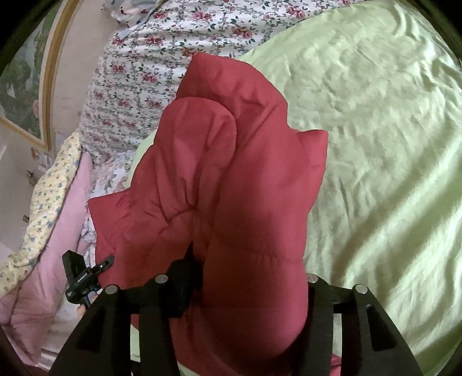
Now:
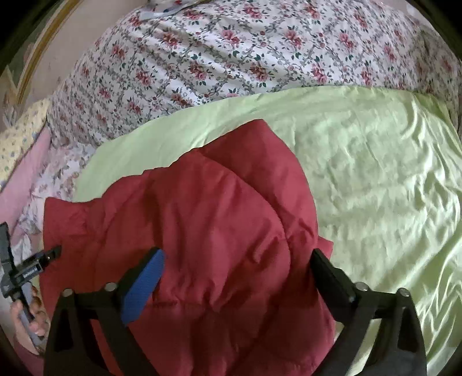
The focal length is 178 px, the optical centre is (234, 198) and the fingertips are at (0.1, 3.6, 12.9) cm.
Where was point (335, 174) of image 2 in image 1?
[331, 84]
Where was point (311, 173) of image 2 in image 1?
[310, 92]
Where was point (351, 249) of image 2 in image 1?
[363, 144]
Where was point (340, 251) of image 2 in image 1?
[351, 148]
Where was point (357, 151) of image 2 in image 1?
[350, 59]
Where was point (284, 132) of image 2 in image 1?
[279, 69]
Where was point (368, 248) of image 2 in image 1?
[383, 140]
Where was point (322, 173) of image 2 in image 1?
[319, 88]
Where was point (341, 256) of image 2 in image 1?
[354, 153]
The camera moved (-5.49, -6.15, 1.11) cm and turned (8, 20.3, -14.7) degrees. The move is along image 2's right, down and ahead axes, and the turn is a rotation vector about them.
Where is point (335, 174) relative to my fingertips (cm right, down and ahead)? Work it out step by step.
Match in image 1: (331, 84)
Lens distortion: too large to triangulate
Depth by eye ≈ 22.4 cm
Right of the camera ≈ 14.5 cm
Down from the camera ≈ -3.3 cm
From the fingertips = (right, down, depth) - fingertips = (14.5, -3.3, 22.4) - (0.1, 3.6, 12.9) = (14.4, -6.9, 9.5) cm
Would closing now pinch that exact spot? no
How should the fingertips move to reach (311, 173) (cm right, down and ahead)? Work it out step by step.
Match in image 1: (310, 92)
Lens distortion: too large to triangulate
Depth by eye ≈ 24.0 cm
Right of the camera ≈ 11.3 cm
Down from the camera ≈ -3.5 cm
From the fingertips = (right, down, depth) - fingertips = (11.3, -3.5, 24.0) - (0.1, 3.6, 12.9) = (11.2, -7.1, 11.1) cm
Would closing now pinch that exact spot? no
